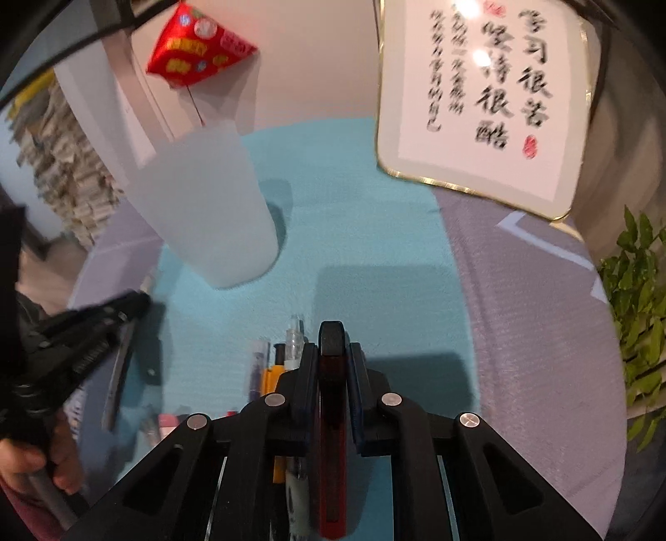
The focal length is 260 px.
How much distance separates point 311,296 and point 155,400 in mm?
136

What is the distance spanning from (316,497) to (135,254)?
27.4 centimetres

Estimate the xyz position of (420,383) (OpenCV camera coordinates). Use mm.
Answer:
(48, 54, 125)

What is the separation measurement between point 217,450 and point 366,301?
0.117m

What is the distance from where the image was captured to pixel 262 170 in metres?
0.248

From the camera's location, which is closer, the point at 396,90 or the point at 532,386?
the point at 532,386

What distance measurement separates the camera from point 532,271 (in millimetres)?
146

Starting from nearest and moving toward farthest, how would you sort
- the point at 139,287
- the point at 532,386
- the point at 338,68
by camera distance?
the point at 532,386 < the point at 139,287 < the point at 338,68

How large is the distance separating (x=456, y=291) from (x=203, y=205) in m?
0.154

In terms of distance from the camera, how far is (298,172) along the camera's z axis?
0.773 ft

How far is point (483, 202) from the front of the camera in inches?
7.21

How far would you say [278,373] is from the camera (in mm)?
136

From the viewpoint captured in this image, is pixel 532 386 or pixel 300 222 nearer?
pixel 532 386

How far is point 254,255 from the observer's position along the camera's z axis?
0.525 ft

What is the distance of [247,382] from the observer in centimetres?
13.8

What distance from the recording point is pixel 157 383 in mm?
142

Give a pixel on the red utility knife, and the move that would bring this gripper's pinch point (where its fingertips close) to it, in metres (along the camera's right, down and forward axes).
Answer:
(331, 366), offset (-0.001, 0.000, -0.020)

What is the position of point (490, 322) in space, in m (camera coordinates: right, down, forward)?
(0.098, 0.024, 0.135)
